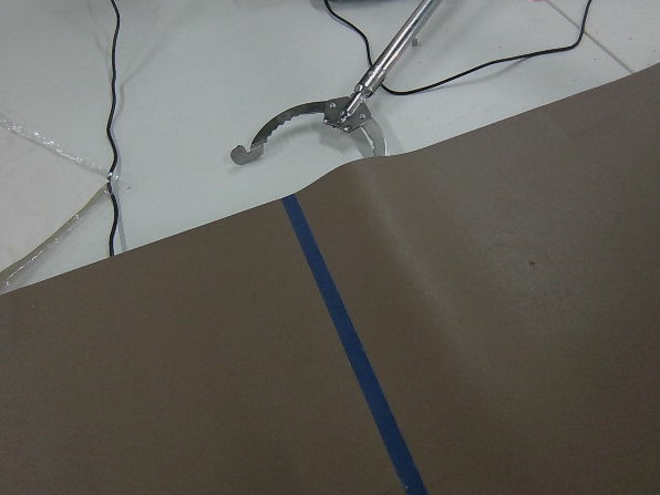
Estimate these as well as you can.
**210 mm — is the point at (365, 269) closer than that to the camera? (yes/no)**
no

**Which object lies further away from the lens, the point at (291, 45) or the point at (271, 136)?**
point at (291, 45)

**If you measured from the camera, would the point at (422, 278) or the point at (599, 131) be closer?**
point at (422, 278)

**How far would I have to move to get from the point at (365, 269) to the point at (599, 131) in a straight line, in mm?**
202

